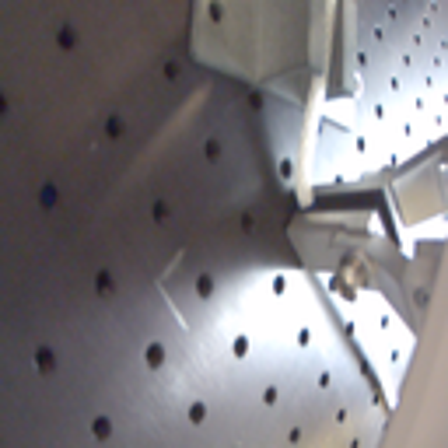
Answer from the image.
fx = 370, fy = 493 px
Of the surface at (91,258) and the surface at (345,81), the surface at (91,258) is lower.
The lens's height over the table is 10.6 cm.
